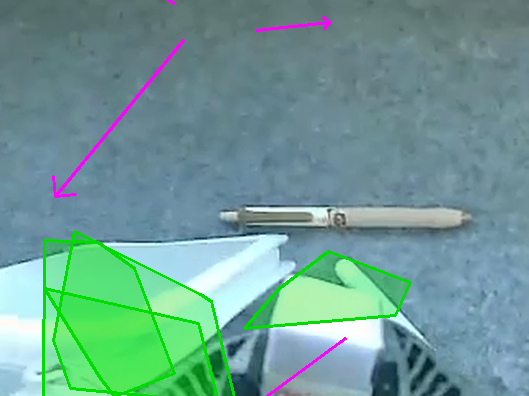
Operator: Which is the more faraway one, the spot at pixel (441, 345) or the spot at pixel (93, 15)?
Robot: The spot at pixel (93, 15), it's more distant.
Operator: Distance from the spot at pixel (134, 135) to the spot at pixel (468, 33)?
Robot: 22.0 cm or so.
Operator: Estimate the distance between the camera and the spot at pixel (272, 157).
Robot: Maybe 44.4 cm.
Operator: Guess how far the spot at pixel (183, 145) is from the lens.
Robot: Roughly 47.0 cm.
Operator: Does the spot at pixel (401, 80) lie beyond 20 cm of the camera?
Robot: Yep
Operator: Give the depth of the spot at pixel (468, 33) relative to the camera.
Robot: 43.4 cm, roughly.
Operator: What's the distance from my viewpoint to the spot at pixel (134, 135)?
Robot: It's 48.8 cm away.
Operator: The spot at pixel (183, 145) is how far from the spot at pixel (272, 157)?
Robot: Best guess: 6.1 cm.
